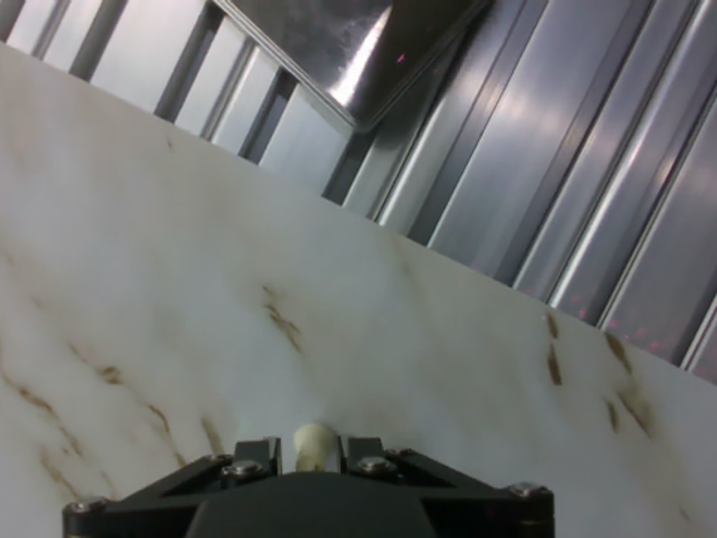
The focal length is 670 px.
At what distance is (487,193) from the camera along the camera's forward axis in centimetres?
28.9

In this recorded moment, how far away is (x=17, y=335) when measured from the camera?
284mm

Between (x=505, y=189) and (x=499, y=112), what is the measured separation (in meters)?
0.032

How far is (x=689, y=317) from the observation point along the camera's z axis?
0.293m

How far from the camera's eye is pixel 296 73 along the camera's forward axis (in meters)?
0.274

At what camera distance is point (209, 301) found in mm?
286

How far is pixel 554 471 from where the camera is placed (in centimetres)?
29.1

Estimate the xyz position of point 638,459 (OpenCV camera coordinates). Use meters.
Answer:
(0.117, 0.080, 0.292)

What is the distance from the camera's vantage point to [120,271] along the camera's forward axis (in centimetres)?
28.5

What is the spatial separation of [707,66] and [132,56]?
0.242 m

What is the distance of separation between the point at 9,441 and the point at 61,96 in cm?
15.0

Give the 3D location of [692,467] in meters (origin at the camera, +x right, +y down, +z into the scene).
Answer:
(0.139, 0.083, 0.292)

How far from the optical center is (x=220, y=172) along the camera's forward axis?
0.285 metres

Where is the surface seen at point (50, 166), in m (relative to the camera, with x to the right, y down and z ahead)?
(-0.132, -0.044, 0.283)

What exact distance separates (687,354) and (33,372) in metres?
0.278

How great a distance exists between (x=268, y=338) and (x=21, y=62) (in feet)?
0.519

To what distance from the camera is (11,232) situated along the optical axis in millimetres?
283

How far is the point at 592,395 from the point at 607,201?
0.269ft
